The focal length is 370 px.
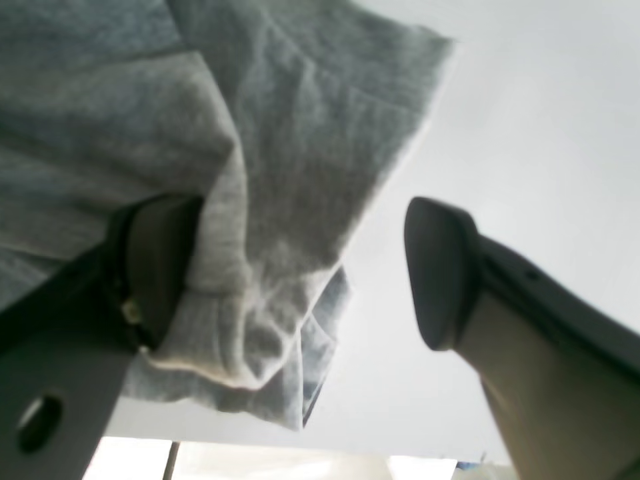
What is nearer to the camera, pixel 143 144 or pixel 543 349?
pixel 543 349

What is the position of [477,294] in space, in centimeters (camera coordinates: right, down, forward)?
(3.3, 1.2, 7.9)

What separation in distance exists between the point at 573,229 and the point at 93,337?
221 mm

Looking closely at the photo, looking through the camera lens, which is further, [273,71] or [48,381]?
[273,71]

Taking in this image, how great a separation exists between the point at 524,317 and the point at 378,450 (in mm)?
184

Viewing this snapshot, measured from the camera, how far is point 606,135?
0.600 feet

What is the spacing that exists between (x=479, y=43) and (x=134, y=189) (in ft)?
0.487

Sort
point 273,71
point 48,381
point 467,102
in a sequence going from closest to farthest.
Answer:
1. point 48,381
2. point 273,71
3. point 467,102

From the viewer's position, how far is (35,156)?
109 mm

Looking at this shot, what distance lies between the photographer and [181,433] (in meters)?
0.185

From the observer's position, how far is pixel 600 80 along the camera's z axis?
0.172 meters

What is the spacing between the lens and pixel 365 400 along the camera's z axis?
0.203 meters

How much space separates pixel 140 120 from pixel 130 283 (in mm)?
56

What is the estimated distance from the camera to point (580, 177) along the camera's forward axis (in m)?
0.189

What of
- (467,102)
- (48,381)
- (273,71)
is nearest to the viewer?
(48,381)

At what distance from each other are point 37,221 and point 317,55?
3.95 inches

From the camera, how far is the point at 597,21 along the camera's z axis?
0.162m

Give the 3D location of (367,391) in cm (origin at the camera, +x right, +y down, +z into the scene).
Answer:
(2.5, 8.3, 20.2)

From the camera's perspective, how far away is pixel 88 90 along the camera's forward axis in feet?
0.345

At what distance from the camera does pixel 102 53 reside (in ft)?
0.346

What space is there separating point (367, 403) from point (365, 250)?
90mm

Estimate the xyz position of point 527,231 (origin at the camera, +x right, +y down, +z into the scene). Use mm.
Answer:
(107, -5, 193)

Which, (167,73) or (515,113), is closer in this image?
(167,73)
